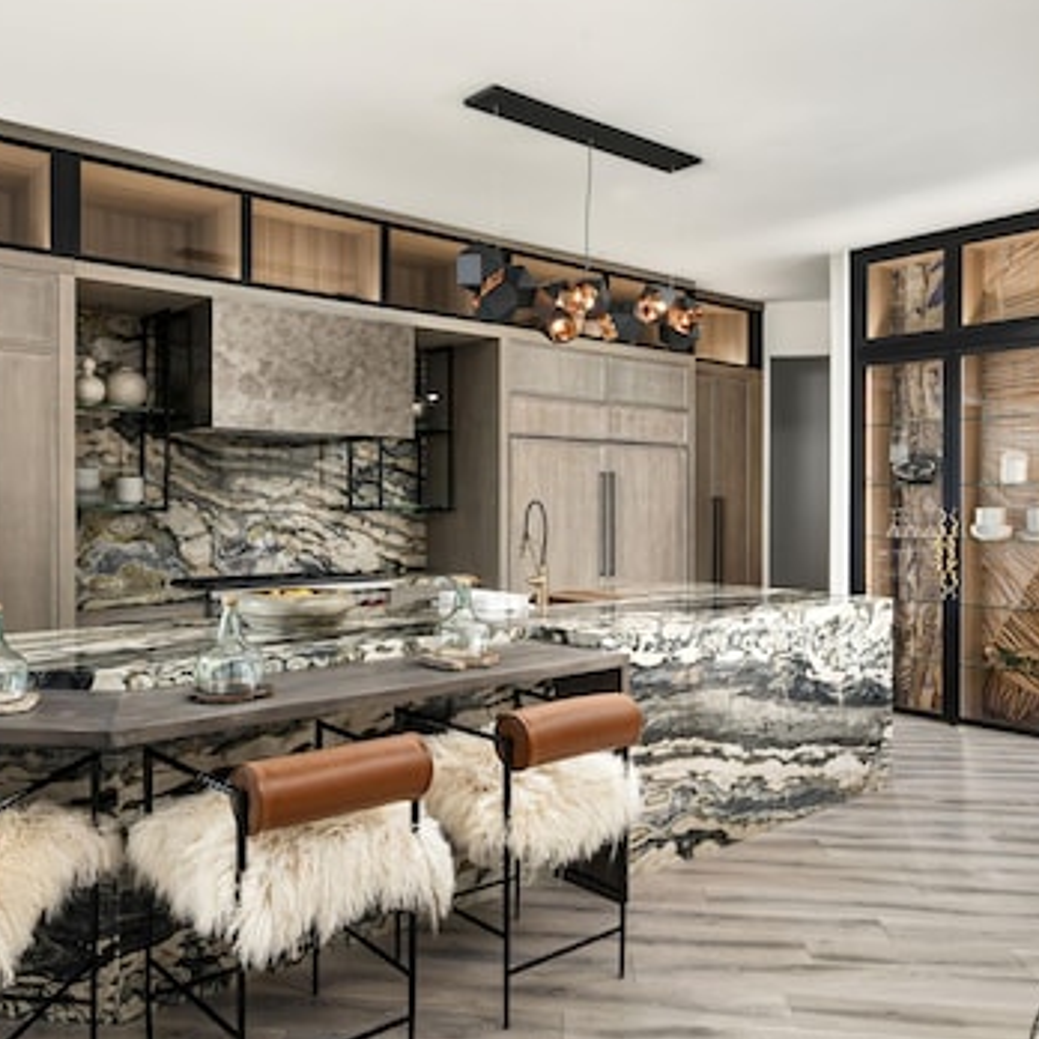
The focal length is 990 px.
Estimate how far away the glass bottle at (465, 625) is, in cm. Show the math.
Endpoints: (463, 579), (463, 660)
Physical size ≈ 22.6 cm
Size in the image = 660 - 579 = 81 px
Depth = focal length * physical size / size in the image = 990 * 22.6 / 81 = 276.2 cm
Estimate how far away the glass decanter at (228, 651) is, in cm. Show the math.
Endpoints: (229, 597), (229, 702)
Physical size ≈ 24.5 cm
Size in the image = 702 - 597 = 105 px
Depth = focal length * physical size / size in the image = 990 * 24.5 / 105 = 231.0 cm
